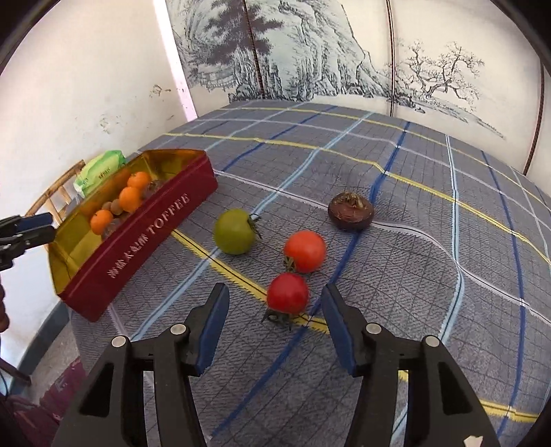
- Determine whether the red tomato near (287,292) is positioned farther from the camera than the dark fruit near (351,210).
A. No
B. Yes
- A. No
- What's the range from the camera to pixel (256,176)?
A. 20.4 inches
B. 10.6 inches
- B. 10.6 inches
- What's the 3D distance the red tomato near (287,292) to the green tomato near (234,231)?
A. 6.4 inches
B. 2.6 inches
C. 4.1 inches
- B. 2.6 inches
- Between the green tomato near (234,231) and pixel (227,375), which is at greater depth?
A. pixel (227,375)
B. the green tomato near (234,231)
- B. the green tomato near (234,231)
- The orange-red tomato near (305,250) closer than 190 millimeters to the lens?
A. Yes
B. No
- A. Yes
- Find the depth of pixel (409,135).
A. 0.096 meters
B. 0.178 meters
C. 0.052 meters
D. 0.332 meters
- D. 0.332 meters
